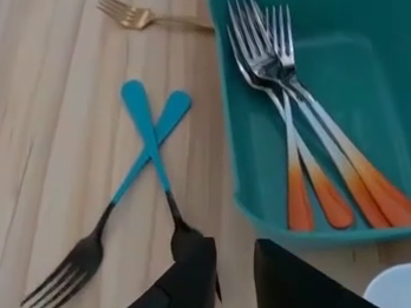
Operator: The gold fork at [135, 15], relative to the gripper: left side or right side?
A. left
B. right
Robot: A.
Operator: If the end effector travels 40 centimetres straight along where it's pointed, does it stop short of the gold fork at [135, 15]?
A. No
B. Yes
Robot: A.
